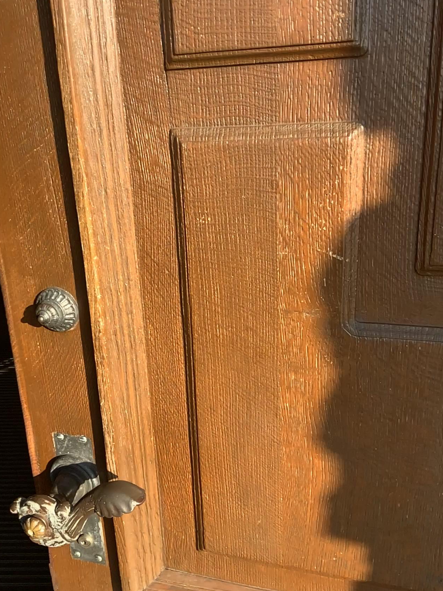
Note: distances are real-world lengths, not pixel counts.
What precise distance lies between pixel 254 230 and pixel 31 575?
1.71 m

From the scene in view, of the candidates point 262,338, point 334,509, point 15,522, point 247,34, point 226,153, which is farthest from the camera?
point 15,522

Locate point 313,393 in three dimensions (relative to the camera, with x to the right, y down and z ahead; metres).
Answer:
(0.11, 0.12, 0.66)

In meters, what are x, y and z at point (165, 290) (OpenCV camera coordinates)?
(-0.07, -0.01, 0.69)

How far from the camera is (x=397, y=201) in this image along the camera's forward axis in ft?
1.90

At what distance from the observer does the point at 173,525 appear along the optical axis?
31.9 inches

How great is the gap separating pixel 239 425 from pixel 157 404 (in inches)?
4.6

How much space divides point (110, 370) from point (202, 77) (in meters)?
0.37

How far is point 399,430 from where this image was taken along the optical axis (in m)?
0.65

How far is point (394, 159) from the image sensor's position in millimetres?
567

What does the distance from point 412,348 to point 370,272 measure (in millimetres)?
94

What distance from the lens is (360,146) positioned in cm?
57

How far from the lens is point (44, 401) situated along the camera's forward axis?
0.79 meters

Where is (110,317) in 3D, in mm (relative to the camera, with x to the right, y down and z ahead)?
(-139, 27, 696)

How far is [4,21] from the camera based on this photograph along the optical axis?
62 cm

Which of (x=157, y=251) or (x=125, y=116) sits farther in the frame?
(x=157, y=251)

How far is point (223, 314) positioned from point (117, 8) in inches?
13.8

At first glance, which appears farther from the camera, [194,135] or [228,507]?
[228,507]

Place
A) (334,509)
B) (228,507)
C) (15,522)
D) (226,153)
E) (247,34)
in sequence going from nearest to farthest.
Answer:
(247,34)
(226,153)
(334,509)
(228,507)
(15,522)

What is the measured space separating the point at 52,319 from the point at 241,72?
38cm

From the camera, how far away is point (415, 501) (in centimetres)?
67

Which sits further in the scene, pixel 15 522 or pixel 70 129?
pixel 15 522

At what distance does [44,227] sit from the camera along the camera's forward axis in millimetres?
693
